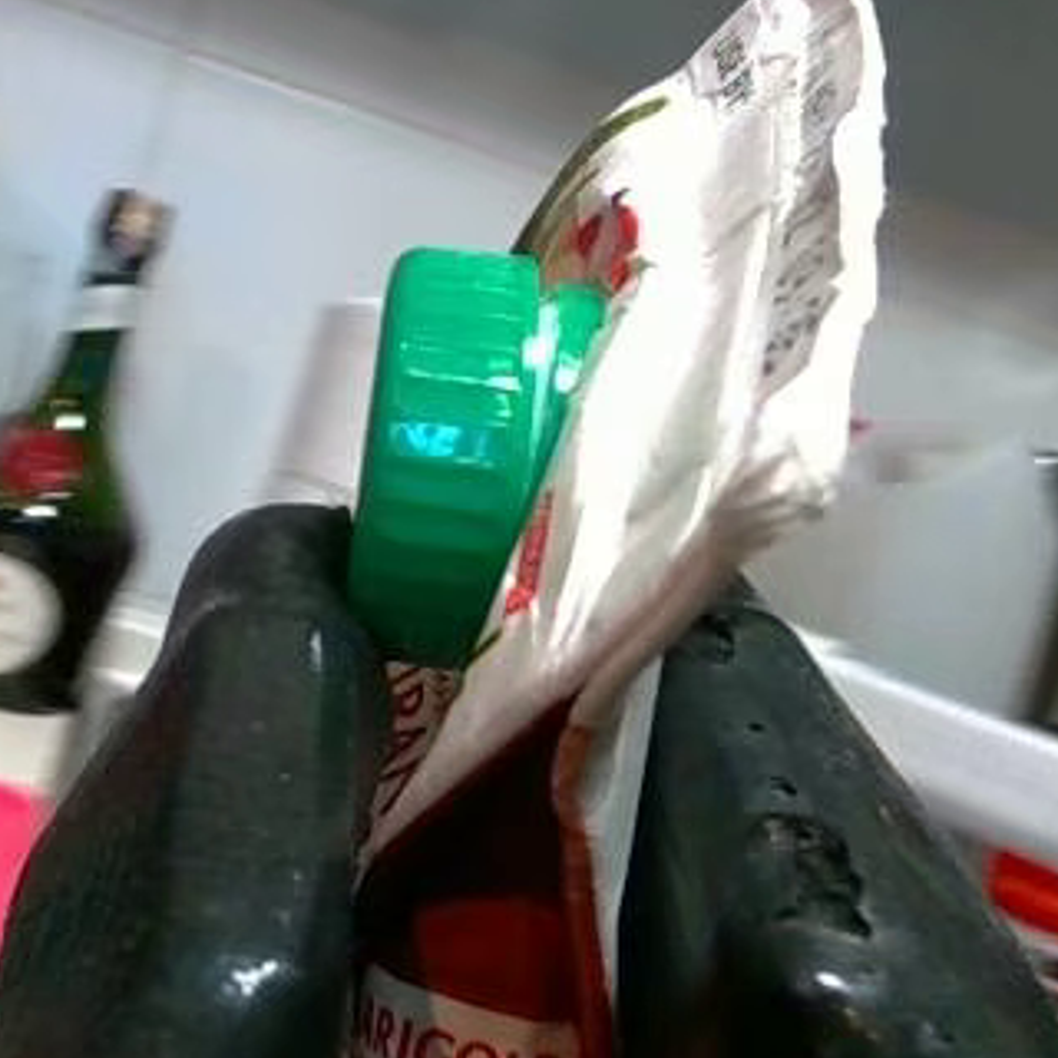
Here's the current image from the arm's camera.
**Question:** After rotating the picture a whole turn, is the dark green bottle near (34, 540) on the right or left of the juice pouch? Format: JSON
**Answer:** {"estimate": "left"}

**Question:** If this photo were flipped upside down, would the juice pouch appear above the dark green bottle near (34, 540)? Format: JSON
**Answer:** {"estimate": "no"}

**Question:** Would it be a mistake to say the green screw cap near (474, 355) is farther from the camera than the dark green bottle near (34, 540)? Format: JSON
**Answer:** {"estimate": "yes"}

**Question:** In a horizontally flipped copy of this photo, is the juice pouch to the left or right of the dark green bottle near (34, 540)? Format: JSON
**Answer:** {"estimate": "left"}

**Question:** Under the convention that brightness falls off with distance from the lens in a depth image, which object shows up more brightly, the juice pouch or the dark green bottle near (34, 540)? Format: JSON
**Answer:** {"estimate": "the juice pouch"}

